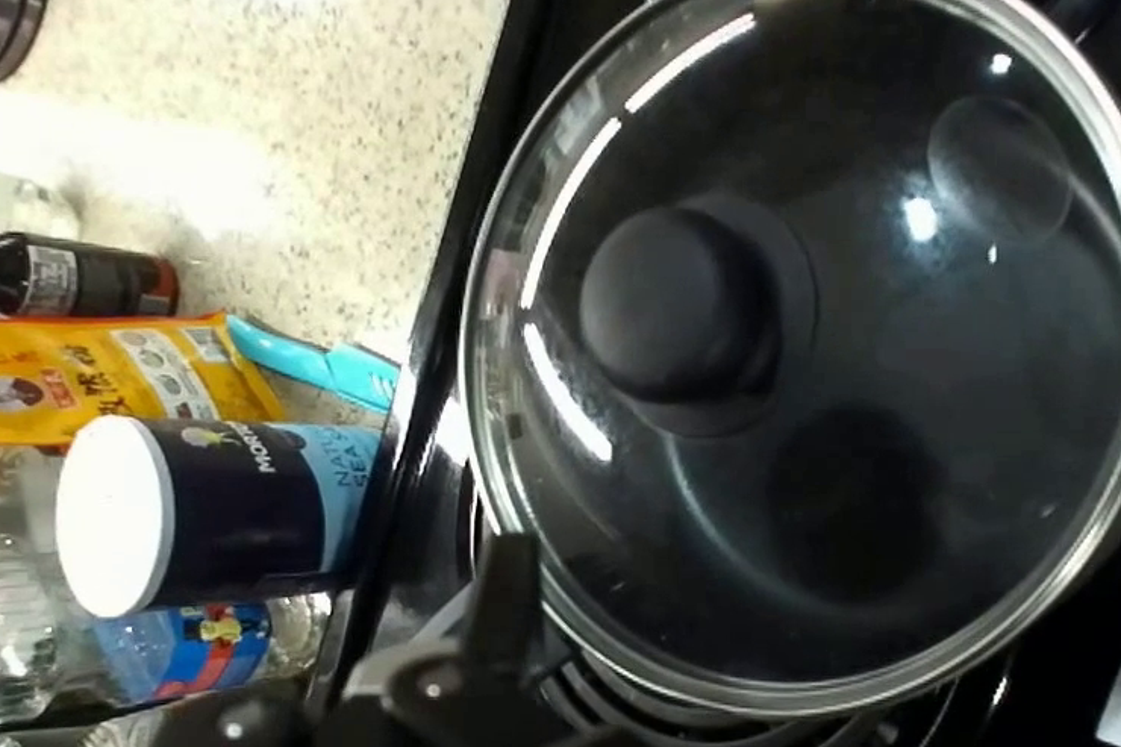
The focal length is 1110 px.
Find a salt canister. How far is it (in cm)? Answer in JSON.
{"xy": [240, 514], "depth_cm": 47.8}
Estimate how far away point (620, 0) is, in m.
0.425
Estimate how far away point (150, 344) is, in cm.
60.9
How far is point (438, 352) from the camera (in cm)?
47.8
